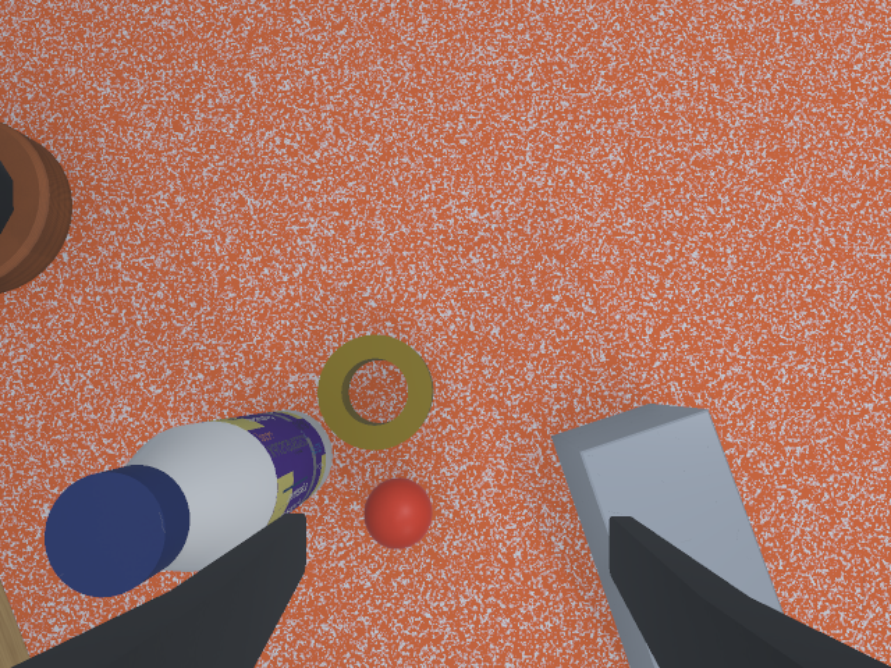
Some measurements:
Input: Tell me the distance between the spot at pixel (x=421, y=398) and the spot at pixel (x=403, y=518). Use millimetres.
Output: about 55 mm
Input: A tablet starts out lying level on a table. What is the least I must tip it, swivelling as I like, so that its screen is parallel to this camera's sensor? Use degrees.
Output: about 5 deg
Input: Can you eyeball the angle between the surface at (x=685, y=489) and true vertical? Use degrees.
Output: about 90 deg
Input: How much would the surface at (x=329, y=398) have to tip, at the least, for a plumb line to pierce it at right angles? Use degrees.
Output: about 0 deg
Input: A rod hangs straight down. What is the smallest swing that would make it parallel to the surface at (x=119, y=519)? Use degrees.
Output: about 90 deg
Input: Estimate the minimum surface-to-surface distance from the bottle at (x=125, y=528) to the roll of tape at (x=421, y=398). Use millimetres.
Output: about 7 mm
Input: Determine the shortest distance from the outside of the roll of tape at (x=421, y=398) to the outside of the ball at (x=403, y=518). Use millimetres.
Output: about 15 mm
